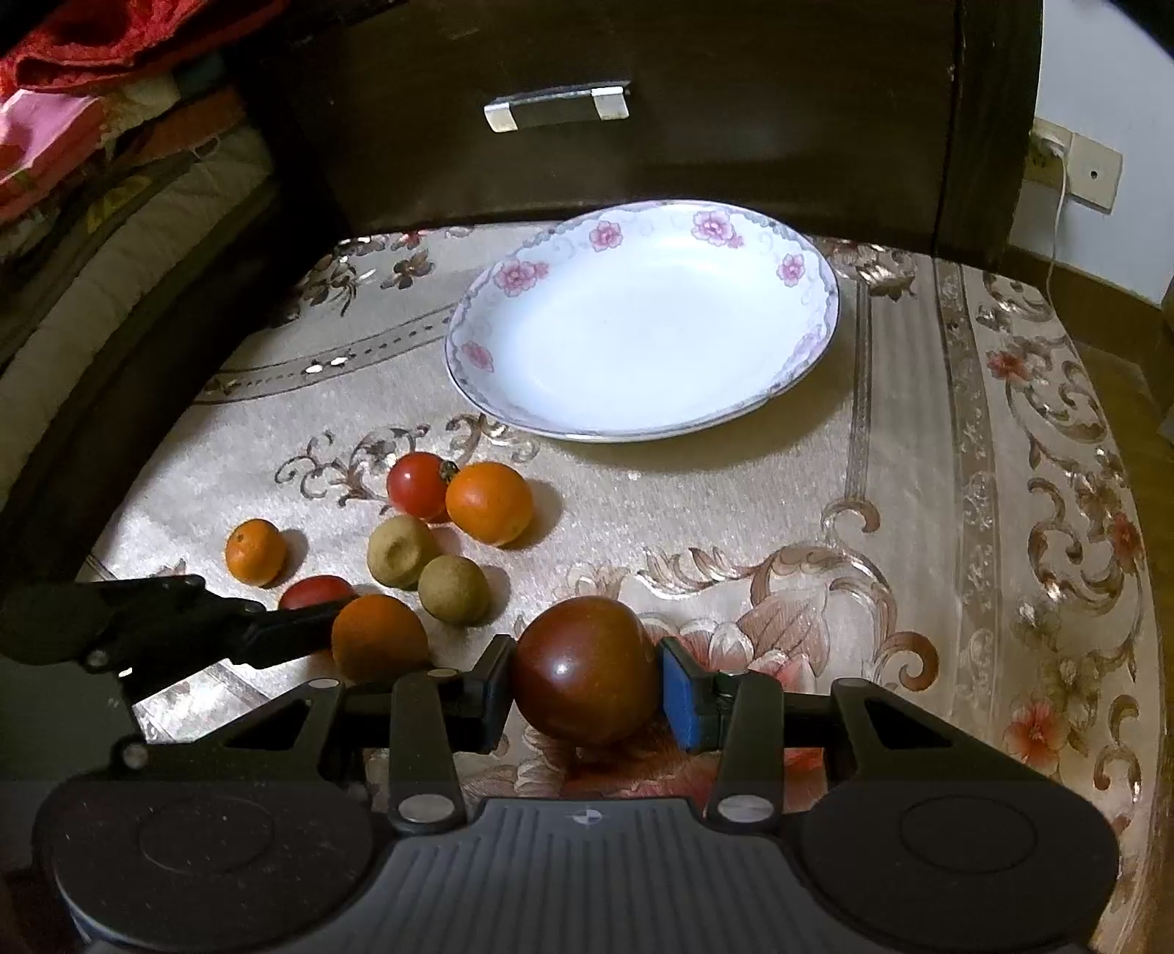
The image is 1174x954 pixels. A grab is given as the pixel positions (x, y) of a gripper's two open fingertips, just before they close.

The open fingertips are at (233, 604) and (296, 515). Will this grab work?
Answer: Yes

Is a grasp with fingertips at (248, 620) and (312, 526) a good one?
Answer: No

